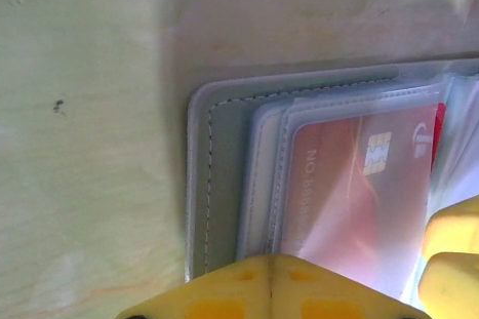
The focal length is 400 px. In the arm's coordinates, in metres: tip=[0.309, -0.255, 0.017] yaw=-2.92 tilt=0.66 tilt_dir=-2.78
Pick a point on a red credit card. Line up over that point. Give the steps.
Red credit card: at (354, 217)
Going straight down, the gripper lands at: (271, 250)
Gap right in the picture ≈ 0.025 m
Gap up in the picture ≈ 0.001 m
Picture right, in the arm's axes = (cos(yaw), sin(yaw)) = (cos(-2.92), sin(-2.92)) = (-0.976, -0.220)
Picture up, in the arm's axes = (-sin(yaw), cos(yaw)) = (0.220, -0.976)
Move = gap right × picture right + gap up × picture up = 0.025 × (-0.976, -0.220) + 0.001 × (0.220, -0.976) = (-0.024, -0.006) m
New position = tip + move = (0.309, -0.255) + (-0.024, -0.006) = (0.285, -0.261) m
Distance to move = √((-0.024)² + (-0.006)²) = 0.025 m
Lined up before moving (within 0.02 m)? 0.025 ≥ 0.02, so no
